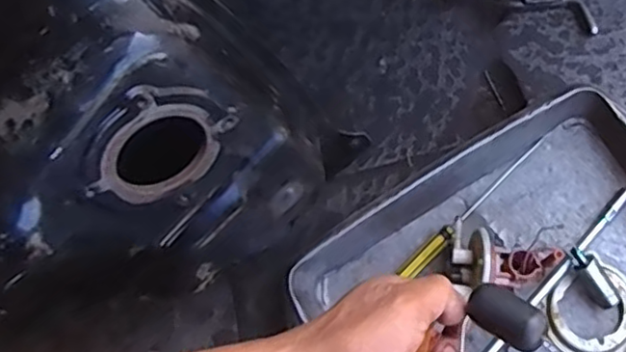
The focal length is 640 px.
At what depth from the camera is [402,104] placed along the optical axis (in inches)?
25.14

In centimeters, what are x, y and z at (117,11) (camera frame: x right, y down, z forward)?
(-10.4, -9.4, 39.0)

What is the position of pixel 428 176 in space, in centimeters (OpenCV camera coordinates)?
(10.5, -0.1, 56.6)

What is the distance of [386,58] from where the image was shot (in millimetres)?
654

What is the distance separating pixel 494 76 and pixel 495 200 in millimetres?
132

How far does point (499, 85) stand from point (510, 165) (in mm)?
91

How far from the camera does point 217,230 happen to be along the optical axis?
1.644 ft

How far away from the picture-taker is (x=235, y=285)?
2.058ft

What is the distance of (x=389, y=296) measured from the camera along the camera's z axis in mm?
356

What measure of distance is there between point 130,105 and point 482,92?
0.357 meters

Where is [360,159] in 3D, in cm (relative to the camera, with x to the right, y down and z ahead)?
(5.1, -1.7, 63.1)

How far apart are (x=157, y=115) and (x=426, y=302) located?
19.6 cm

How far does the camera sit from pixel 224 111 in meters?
0.443

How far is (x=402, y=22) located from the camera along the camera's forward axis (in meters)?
0.659

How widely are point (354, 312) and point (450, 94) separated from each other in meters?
0.334

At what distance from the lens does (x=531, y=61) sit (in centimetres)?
61.6

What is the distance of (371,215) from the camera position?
22.43 inches

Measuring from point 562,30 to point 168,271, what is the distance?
431 millimetres
